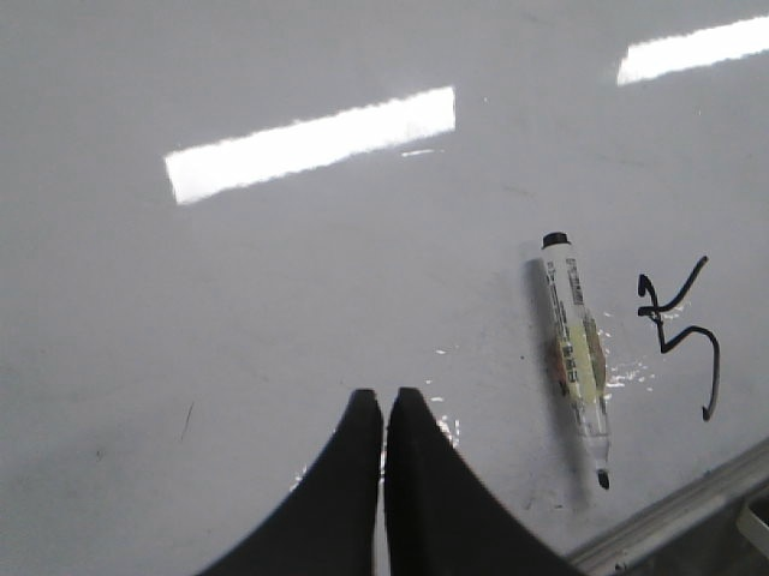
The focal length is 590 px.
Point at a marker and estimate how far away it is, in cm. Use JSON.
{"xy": [578, 347], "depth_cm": 30.9}
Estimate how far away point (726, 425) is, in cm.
35.2
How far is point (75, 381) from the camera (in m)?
0.259
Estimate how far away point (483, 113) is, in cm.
35.9
